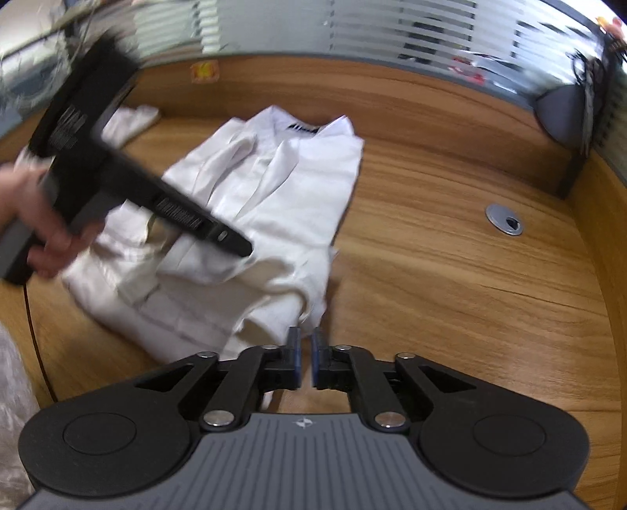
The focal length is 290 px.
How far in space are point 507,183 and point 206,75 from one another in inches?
22.87

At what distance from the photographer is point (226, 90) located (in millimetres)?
480

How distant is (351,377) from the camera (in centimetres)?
8.7

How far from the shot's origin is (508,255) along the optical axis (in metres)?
0.28

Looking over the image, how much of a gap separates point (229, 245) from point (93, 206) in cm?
9.9

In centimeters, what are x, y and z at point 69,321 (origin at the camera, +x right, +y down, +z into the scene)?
(-23.7, 5.8, 22.2)

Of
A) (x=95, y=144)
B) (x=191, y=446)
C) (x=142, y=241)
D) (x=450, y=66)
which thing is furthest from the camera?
(x=450, y=66)

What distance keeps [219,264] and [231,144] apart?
0.806 feet

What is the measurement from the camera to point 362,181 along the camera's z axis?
362 millimetres

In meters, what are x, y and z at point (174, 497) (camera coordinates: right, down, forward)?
(-0.020, 0.037, 0.032)

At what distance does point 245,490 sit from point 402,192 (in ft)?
1.19

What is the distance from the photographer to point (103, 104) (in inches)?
4.48

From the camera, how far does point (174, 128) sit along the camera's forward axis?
50.8 cm

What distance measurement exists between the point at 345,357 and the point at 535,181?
520 mm

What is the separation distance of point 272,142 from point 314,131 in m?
0.08

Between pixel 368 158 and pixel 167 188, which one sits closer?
pixel 167 188

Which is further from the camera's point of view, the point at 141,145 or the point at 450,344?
the point at 141,145

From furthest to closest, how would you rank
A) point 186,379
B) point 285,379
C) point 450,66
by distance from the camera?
point 450,66, point 285,379, point 186,379

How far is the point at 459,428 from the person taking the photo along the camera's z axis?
48 mm

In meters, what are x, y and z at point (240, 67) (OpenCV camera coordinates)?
(-0.112, -0.358, 0.436)

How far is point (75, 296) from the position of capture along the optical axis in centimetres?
23.8

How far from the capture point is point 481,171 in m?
0.39

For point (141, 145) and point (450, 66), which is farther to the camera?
point (141, 145)
